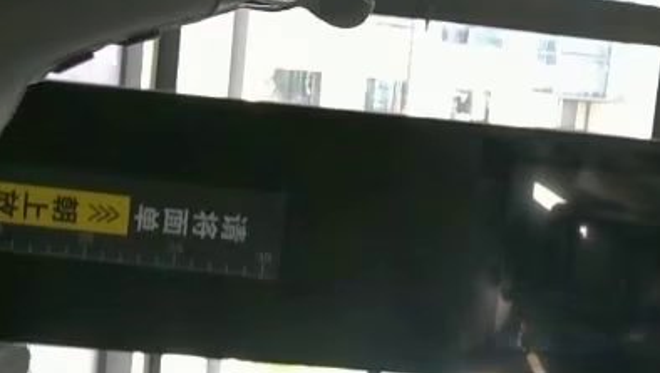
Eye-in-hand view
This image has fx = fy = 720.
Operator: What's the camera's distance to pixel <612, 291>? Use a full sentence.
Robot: From where the picture was taken, pixel <612, 291> is about 14.6 in away.
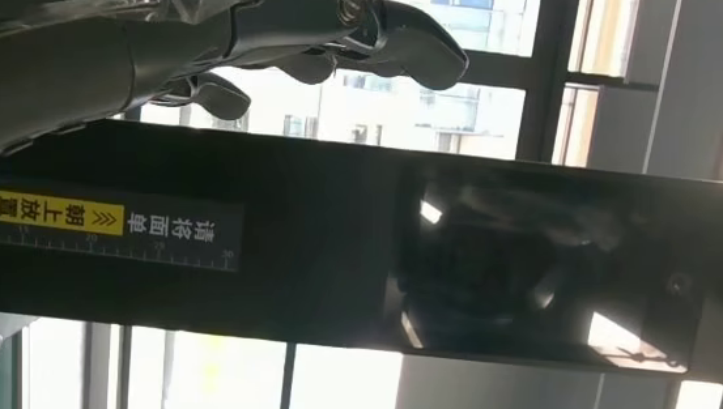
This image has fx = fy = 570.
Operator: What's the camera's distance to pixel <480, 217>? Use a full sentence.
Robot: From where the picture was taken, pixel <480, 217> is about 14.9 in away.
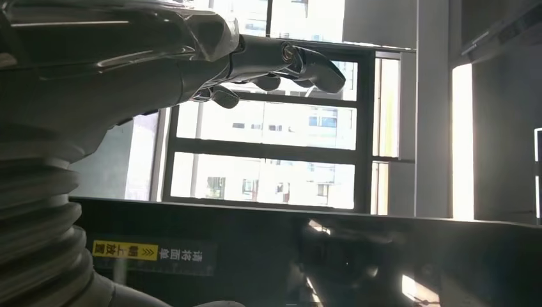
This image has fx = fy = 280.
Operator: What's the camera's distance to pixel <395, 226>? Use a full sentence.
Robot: From where the picture was taken, pixel <395, 226> is about 15.0 in away.
